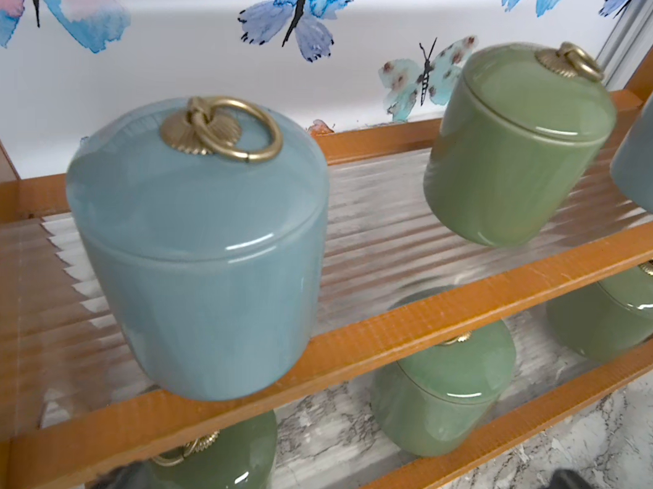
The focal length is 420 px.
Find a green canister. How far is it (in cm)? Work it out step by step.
Pixel: (528, 122)
Edge pixels: (452, 94), (576, 181)
Span in the image = √((576 - 452)² + (181 - 94)²) = 151 px
True span ≈ 7.0 cm
Depth = focal length × true span / span in the image = 420 × 7.0 / 151 = 19.5 cm
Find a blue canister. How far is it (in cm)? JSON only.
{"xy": [199, 181], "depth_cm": 10.7}
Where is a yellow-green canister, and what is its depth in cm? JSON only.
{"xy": [212, 476], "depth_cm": 19.5}
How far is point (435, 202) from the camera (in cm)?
23.4
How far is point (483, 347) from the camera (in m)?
0.247
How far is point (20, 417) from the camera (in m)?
0.144
